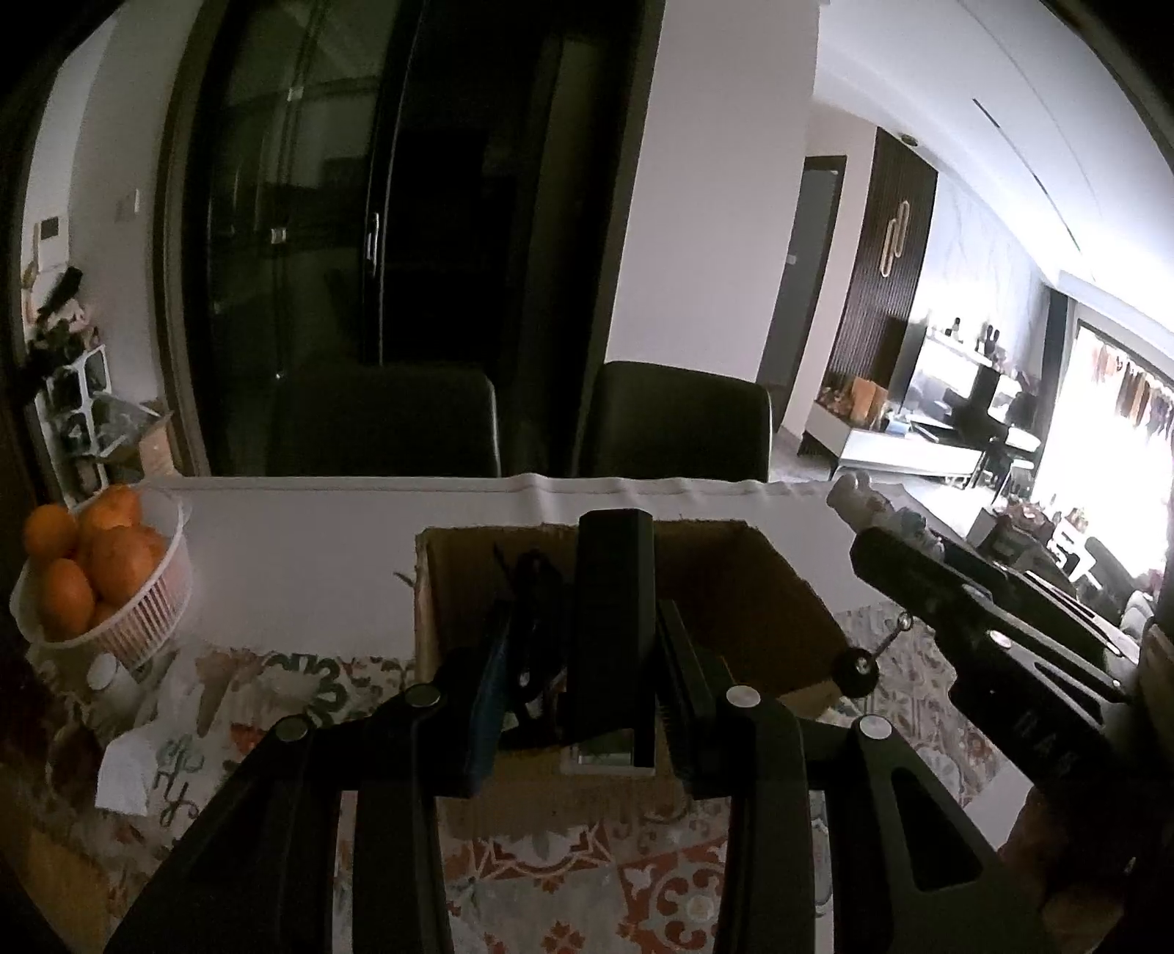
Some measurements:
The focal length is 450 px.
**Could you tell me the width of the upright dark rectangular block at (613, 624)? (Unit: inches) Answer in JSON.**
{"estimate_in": 0.8}

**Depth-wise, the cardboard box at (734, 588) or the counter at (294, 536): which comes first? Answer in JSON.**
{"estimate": "cardboard box"}

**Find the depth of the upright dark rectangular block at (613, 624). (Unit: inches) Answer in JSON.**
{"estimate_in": 4.0}

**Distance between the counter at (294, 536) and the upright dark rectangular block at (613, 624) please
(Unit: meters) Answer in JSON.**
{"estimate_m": 0.472}

